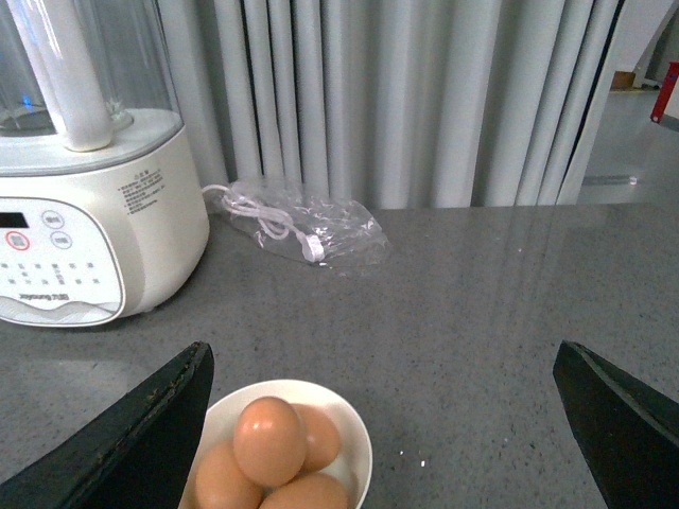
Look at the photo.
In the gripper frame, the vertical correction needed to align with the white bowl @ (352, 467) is 7 inches down.
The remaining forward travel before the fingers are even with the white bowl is 3 inches.
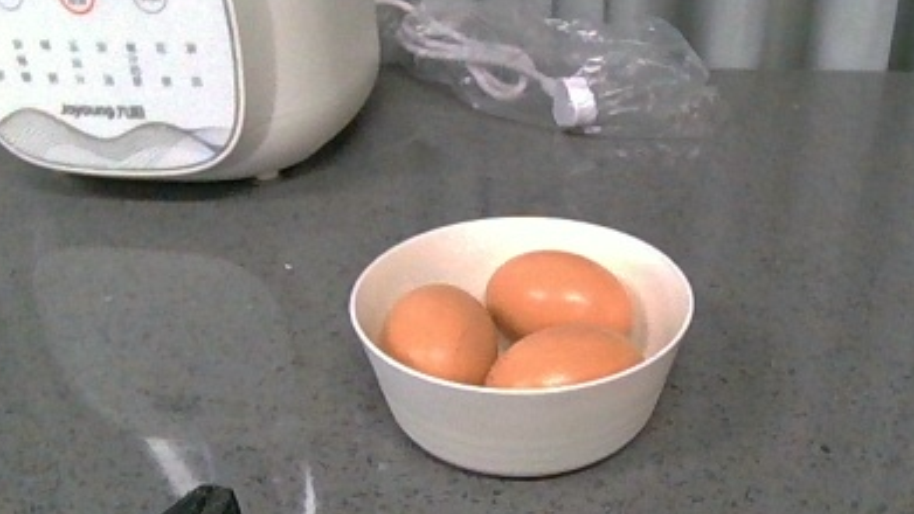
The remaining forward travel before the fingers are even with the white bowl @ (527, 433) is 6 inches.
